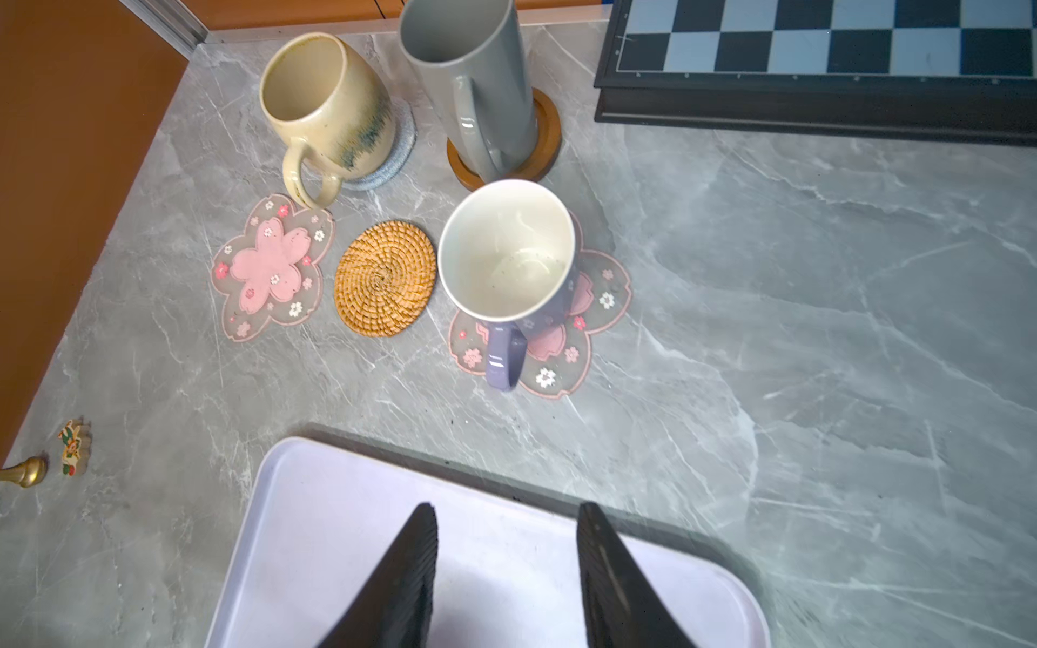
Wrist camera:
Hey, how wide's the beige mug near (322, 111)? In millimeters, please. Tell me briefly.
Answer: Best guess: 97mm.
